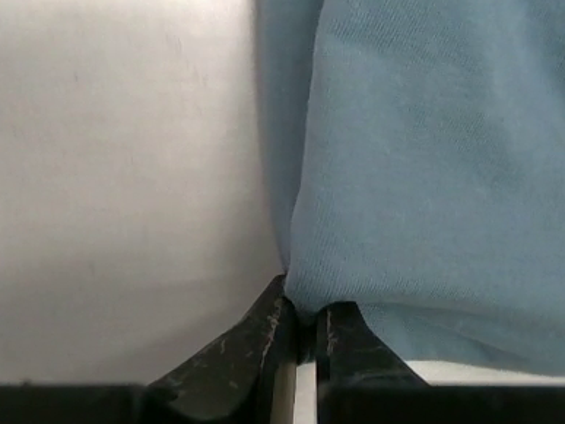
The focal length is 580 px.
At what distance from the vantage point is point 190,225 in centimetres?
14.0

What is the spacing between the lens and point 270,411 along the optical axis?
8.4 cm

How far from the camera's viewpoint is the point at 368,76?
0.124m

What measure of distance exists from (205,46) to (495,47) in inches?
2.54

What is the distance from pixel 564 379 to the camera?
17.6 centimetres

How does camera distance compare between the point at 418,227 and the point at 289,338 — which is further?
the point at 418,227

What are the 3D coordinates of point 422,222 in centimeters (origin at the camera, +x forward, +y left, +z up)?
(13.6, -3.4, -0.3)

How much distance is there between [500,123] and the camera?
0.431 feet

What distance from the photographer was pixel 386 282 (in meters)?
0.133

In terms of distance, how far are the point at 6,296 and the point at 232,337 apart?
63 millimetres

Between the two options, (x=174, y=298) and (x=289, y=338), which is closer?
(x=289, y=338)

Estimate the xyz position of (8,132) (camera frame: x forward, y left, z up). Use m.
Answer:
(0.124, 0.057, 0.016)

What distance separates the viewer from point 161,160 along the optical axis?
0.134m

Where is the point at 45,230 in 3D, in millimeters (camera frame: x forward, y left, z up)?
(132, 52, -4)

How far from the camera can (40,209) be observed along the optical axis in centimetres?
13.0

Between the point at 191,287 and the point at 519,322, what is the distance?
0.087m

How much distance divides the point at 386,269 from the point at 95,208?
0.223 ft

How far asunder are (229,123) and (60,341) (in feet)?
0.216

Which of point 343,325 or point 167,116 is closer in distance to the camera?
point 343,325

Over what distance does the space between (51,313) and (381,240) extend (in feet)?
0.259

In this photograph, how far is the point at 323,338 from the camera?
0.329ft
